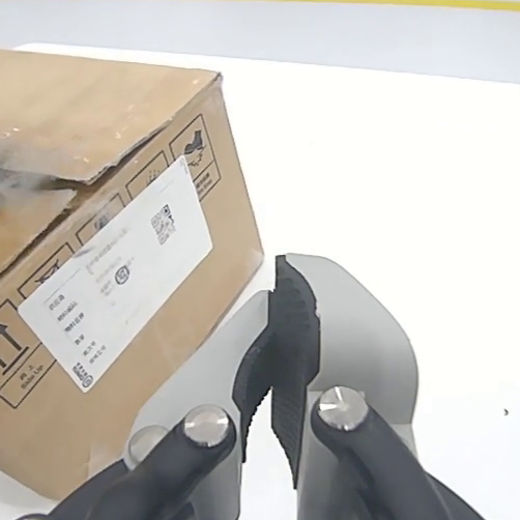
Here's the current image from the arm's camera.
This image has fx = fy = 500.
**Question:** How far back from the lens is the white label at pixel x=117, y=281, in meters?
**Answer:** 0.279m

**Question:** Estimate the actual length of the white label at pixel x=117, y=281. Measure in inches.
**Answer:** 4.9in

